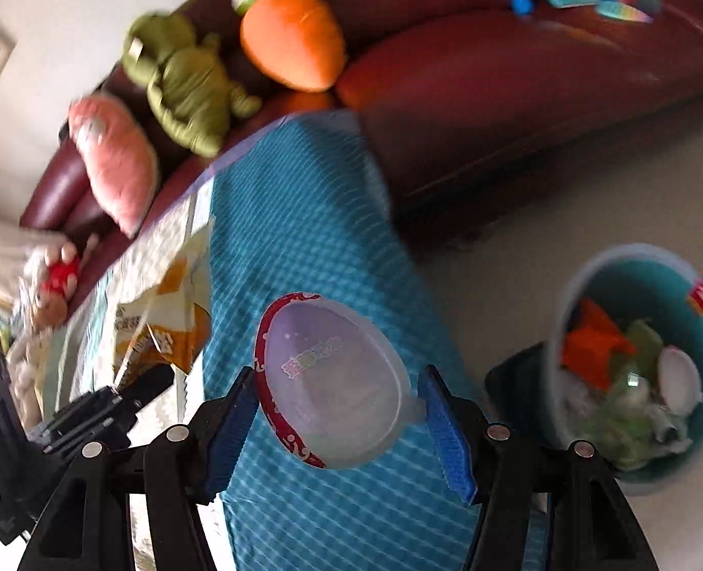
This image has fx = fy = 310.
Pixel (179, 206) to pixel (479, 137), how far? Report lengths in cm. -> approximately 54.9 centimeters
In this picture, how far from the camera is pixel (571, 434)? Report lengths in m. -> approximately 0.190 meters
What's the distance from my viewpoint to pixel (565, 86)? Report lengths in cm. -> approximately 37.7 centimeters
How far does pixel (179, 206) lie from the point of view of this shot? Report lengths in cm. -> approximately 51.8 centimeters
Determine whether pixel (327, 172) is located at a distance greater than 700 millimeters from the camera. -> no
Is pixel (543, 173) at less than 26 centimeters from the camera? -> no
